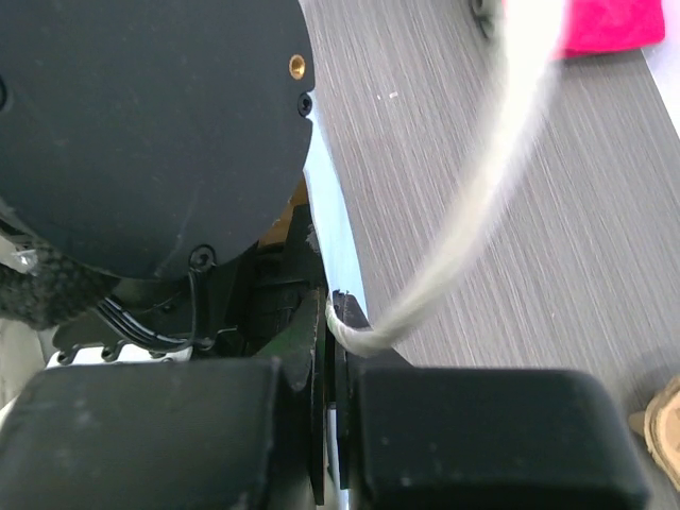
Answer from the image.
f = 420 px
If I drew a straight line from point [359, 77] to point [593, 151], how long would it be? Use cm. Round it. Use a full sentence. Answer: The distance of point [359, 77] from point [593, 151] is about 30cm.
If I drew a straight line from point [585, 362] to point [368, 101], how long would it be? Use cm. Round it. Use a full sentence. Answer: The distance of point [585, 362] from point [368, 101] is about 36cm.
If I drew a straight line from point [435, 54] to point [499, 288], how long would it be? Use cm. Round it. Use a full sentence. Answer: The distance of point [435, 54] from point [499, 288] is about 28cm.
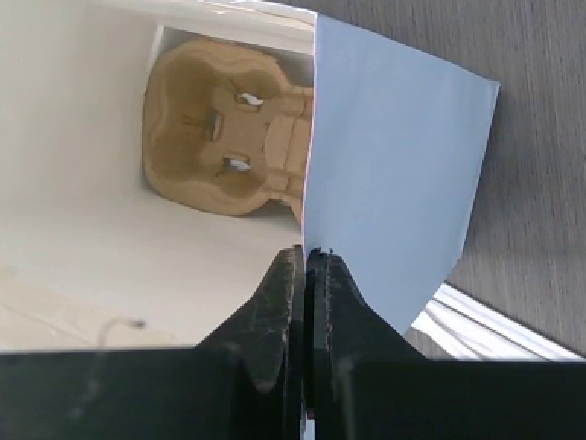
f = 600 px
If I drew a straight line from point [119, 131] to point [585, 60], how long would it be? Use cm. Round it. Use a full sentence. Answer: The distance of point [119, 131] from point [585, 60] is about 28cm.
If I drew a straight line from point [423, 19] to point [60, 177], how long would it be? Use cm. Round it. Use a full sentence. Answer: The distance of point [423, 19] from point [60, 177] is about 24cm.
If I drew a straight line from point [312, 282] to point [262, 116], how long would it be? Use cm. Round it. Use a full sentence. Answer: The distance of point [312, 282] from point [262, 116] is about 26cm.
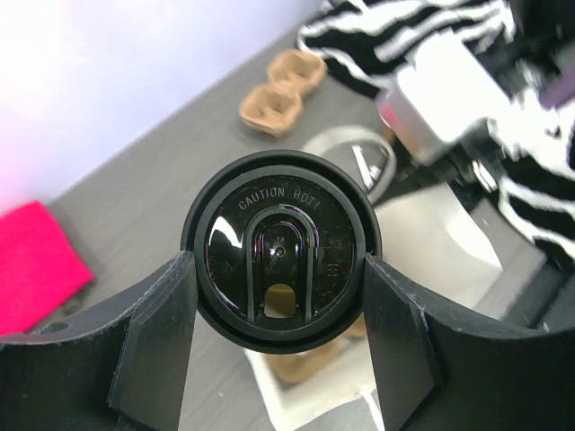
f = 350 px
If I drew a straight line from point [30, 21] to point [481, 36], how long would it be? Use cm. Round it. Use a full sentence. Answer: The distance of point [30, 21] from point [481, 36] is about 67cm.
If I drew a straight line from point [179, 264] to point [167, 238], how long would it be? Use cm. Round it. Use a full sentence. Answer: The distance of point [179, 264] from point [167, 238] is about 51cm.
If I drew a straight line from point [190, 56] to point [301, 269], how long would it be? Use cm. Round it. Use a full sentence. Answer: The distance of point [190, 56] from point [301, 269] is about 68cm.
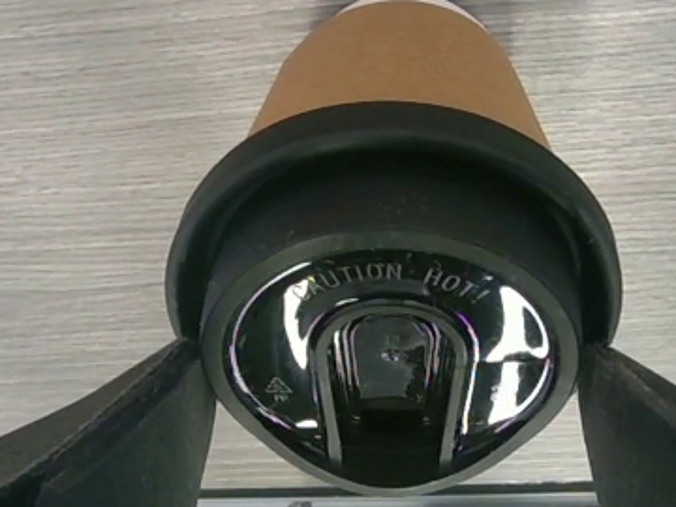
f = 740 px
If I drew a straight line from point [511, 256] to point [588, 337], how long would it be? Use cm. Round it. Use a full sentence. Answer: The distance of point [511, 256] from point [588, 337] is about 4cm.
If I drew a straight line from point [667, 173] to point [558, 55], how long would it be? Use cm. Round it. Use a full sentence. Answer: The distance of point [667, 173] from point [558, 55] is about 5cm.
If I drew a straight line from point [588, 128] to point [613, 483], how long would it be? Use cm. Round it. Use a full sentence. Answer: The distance of point [588, 128] from point [613, 483] is about 13cm.
